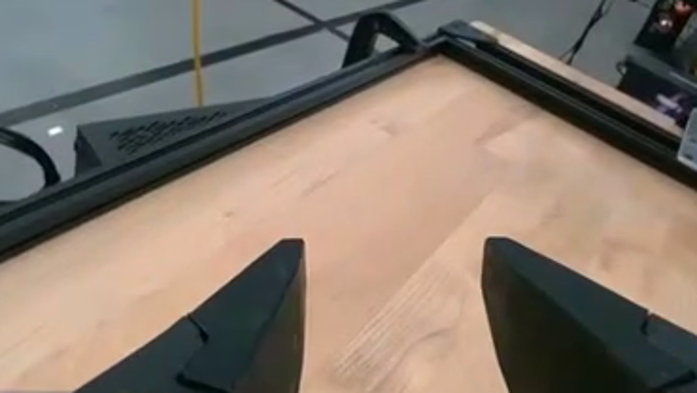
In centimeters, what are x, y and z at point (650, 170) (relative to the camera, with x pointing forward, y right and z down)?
(63.4, 31.1, -2.7)

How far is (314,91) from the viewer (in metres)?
0.524

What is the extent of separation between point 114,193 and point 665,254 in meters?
0.435

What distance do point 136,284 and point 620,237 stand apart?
38.6 centimetres

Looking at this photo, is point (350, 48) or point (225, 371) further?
point (350, 48)

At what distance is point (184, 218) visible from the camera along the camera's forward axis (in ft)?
1.248

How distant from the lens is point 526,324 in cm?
8.8

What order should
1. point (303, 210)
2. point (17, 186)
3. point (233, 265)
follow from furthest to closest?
point (17, 186) > point (303, 210) > point (233, 265)

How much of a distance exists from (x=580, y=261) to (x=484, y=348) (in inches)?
5.60

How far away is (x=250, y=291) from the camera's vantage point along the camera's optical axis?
0.273 feet

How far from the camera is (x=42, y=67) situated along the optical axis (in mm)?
1903

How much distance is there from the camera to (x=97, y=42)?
2113 mm

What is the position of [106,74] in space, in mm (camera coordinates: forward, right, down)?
(1983, -803, -404)

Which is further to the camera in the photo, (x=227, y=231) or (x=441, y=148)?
(x=441, y=148)

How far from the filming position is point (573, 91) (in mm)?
709

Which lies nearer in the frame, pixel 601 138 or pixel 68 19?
pixel 601 138

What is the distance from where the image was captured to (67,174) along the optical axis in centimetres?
156.7

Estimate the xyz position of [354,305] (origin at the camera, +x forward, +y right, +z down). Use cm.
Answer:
(36.9, 0.3, 6.4)

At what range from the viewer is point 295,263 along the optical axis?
95mm

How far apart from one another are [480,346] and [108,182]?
0.242 m

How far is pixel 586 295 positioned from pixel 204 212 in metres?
0.332

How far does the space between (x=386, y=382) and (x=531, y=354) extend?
0.256 m

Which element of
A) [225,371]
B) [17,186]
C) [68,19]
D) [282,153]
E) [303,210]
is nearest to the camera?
[225,371]
